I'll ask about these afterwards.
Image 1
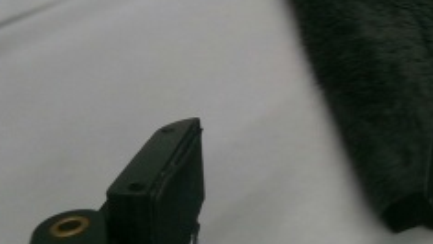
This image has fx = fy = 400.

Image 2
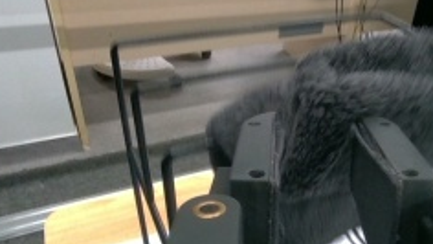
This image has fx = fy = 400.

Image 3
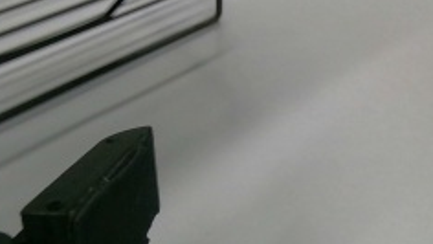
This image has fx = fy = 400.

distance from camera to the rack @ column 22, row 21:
260 mm
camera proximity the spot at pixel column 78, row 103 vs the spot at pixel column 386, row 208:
The spot at pixel column 386, row 208
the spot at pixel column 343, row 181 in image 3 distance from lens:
182 mm
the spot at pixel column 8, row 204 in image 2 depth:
1310 mm
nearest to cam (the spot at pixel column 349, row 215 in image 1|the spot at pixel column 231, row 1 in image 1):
The spot at pixel column 349, row 215 in image 1
